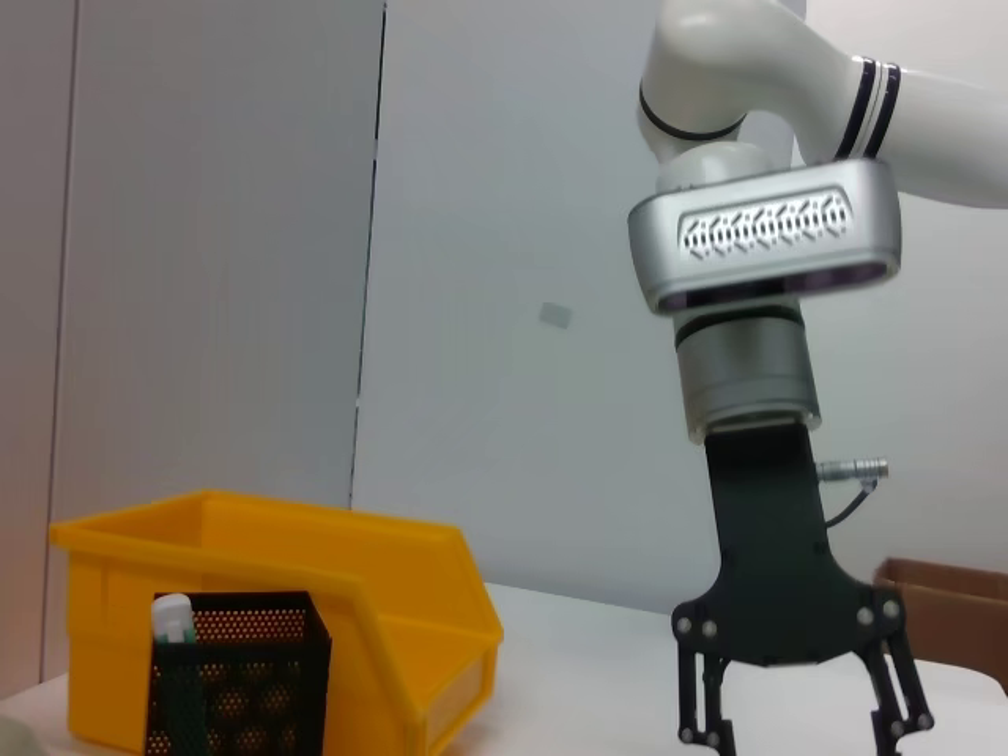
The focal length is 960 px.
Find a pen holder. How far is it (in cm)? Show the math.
Pixel: (238, 693)
Edges: (150, 673), (328, 673)
Apparent size = 328 − 150 = 178 px
Actual size ≈ 7.1 cm
Distance = focal length × actual size / apparent size = 960 × 7.1 / 178 = 38.3 cm
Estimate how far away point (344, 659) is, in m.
0.466
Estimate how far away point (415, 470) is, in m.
0.972
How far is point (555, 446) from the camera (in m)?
0.929
